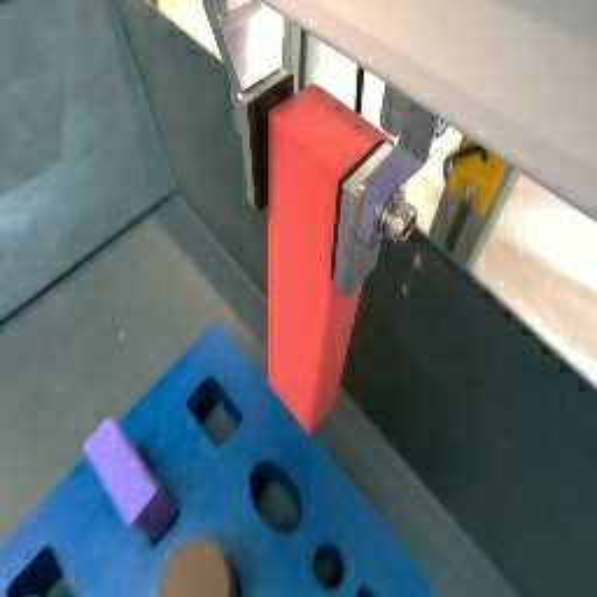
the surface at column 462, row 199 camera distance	28 cm
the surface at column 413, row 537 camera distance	30 cm
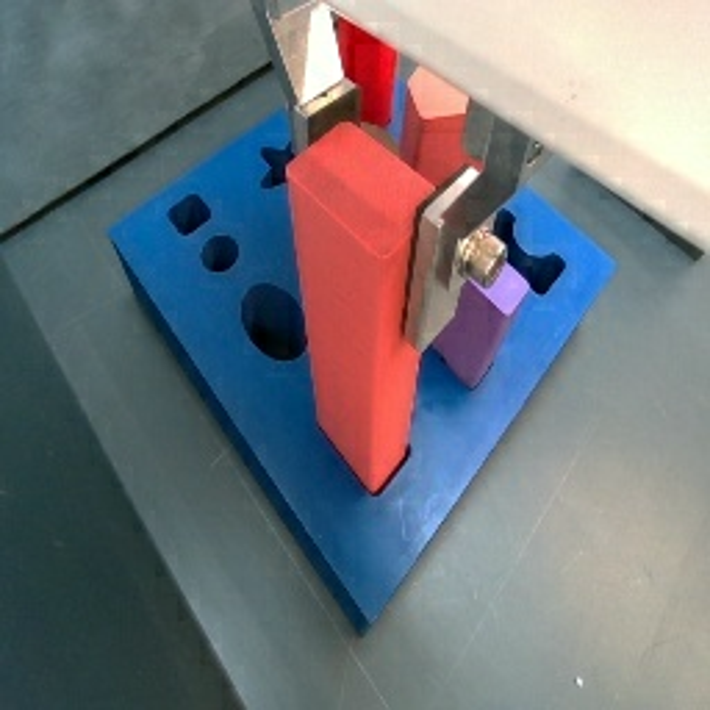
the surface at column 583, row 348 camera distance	31 cm
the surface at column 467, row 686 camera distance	22 cm
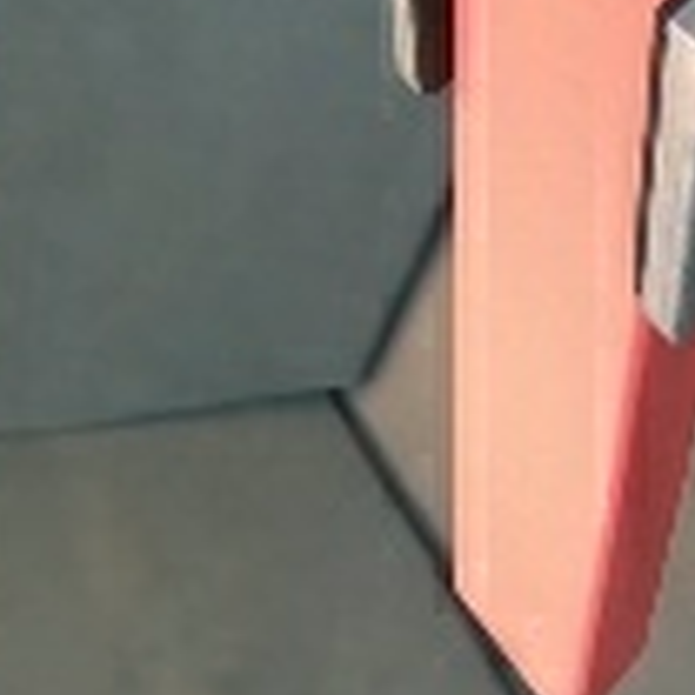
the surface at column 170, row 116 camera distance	46 cm
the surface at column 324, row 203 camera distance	46 cm
